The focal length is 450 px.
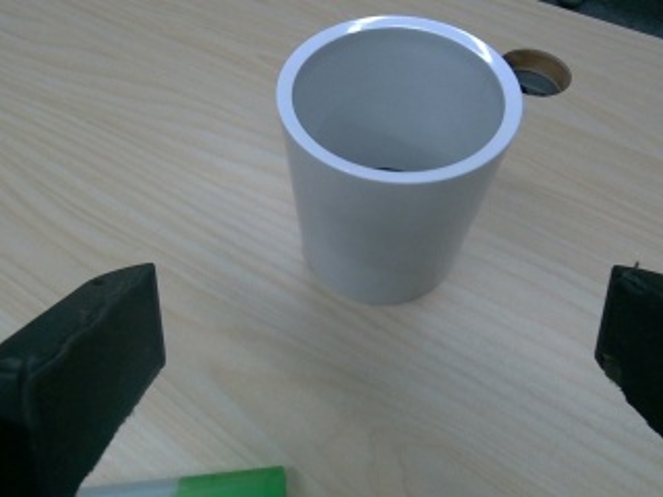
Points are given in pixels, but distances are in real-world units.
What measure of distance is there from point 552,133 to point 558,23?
0.395 ft

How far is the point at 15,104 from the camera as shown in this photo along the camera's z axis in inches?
11.76

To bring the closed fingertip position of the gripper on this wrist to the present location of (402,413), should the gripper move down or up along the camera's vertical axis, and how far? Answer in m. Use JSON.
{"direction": "down", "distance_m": 0.065}

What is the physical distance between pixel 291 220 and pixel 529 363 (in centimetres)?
13.8

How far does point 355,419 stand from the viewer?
0.19 metres

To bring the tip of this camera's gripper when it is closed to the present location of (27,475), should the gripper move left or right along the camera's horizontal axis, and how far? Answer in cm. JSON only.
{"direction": "left", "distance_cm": 4.8}

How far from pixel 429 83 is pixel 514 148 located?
102 mm

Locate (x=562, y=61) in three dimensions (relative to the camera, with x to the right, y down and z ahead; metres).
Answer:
(0.163, -0.132, 0.312)

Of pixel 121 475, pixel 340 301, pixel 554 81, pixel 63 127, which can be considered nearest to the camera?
pixel 121 475

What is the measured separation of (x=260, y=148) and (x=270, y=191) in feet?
0.11

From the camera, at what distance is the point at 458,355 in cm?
20.6

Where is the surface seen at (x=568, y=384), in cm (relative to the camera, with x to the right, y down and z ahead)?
(10.6, 6.1, 19.8)

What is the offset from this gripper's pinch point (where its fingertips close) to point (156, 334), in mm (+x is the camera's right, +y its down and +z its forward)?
(-42, 9, -30)

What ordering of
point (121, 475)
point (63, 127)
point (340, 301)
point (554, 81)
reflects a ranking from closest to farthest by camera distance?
point (121, 475) → point (340, 301) → point (63, 127) → point (554, 81)

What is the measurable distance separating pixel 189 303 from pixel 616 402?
20.0cm

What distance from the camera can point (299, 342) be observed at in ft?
0.69

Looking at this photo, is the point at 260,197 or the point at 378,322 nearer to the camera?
the point at 378,322

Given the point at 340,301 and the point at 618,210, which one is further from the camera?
the point at 618,210

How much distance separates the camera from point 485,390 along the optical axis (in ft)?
0.65

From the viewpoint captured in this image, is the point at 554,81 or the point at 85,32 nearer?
the point at 554,81

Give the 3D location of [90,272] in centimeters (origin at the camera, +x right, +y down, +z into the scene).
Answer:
(-12.4, 1.2, 23.2)

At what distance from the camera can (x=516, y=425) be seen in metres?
0.19

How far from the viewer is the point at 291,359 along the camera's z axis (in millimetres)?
207

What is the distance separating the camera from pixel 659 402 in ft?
0.24

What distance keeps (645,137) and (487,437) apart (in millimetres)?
214

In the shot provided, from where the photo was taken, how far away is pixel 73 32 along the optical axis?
1.113 feet

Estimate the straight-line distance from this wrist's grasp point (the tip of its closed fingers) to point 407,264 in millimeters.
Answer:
77
